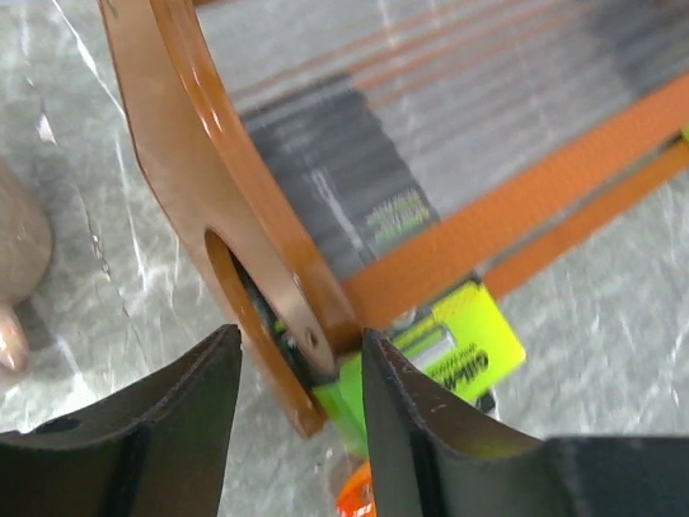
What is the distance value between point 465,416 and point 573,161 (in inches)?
5.72

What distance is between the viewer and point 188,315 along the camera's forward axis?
0.958 feet

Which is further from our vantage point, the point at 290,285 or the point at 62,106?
the point at 62,106

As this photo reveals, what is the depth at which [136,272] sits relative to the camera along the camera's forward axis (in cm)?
28.9

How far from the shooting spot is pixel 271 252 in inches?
5.50

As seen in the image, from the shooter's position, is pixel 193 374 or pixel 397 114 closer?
pixel 193 374

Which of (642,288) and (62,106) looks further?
(642,288)

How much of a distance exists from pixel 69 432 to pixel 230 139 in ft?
0.292

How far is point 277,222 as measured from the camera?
0.446 feet

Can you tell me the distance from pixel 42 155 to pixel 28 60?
0.064 m

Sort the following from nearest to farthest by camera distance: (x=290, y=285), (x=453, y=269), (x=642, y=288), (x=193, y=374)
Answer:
(x=193, y=374), (x=290, y=285), (x=453, y=269), (x=642, y=288)

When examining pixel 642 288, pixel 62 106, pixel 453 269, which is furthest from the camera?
pixel 642 288

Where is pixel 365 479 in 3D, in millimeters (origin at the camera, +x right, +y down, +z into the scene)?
(12, 128, 283)

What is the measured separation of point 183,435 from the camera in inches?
3.36

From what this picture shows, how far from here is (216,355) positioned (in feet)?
0.374

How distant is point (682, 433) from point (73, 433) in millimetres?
457

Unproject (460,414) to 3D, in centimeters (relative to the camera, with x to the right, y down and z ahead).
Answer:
(1.9, 2.6, 8.3)

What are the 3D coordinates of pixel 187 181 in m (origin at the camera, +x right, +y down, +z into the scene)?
(-0.060, -0.030, 0.189)

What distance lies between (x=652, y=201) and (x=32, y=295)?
1.513ft

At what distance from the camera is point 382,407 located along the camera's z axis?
9.6 cm

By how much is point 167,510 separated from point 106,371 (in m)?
0.223

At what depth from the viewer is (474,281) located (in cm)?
26.4

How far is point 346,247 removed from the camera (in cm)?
25.2
